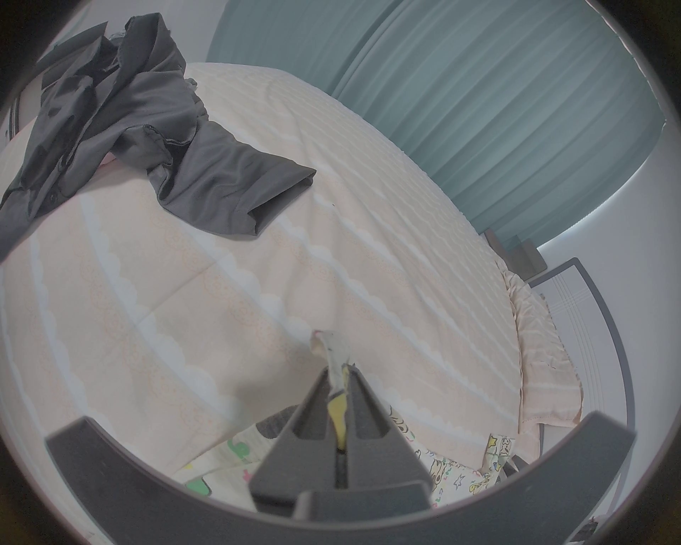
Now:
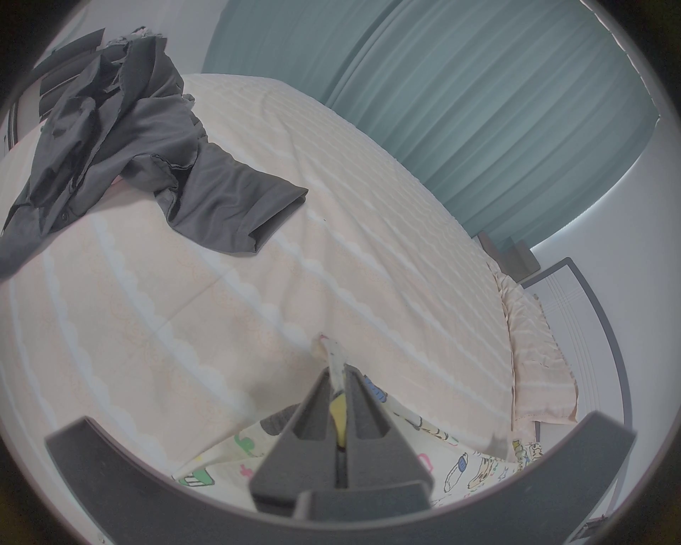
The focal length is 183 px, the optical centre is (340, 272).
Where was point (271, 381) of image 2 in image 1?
[270, 386]
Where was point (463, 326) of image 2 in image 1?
[475, 324]
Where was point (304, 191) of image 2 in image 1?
[312, 171]
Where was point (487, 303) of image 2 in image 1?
[496, 301]
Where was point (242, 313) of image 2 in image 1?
[237, 304]
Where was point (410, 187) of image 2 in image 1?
[419, 180]
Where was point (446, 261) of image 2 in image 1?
[457, 256]
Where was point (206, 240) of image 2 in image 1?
[200, 220]
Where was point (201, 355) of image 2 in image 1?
[188, 354]
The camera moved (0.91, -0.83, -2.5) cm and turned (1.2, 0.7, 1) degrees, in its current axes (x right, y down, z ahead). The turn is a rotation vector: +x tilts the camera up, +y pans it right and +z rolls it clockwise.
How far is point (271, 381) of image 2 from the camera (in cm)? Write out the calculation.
Same point in image 1: (270, 386)
Lens distortion: too large to triangulate
Depth ≈ 13.5 cm
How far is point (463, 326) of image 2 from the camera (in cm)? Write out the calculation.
Same point in image 1: (475, 324)
Lens distortion: too large to triangulate
Depth ≈ 34.3 cm
